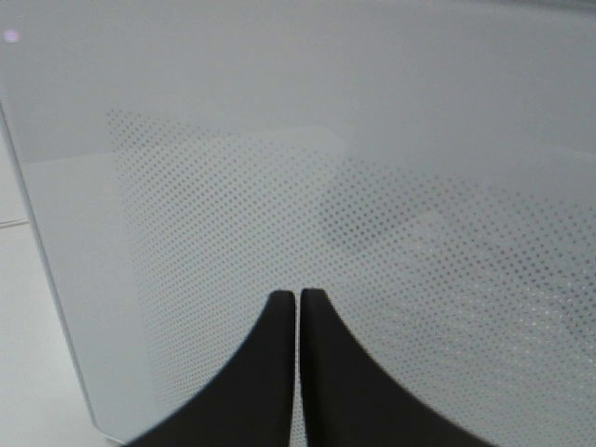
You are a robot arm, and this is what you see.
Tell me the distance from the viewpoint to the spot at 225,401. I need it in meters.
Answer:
0.070 m
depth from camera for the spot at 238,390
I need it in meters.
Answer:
0.073 m
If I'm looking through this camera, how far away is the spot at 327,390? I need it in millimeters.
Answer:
73 mm
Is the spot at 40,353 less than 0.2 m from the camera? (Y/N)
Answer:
N
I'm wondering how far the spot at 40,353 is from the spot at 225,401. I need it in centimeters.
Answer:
33.2 cm
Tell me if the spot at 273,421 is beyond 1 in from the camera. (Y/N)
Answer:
Y
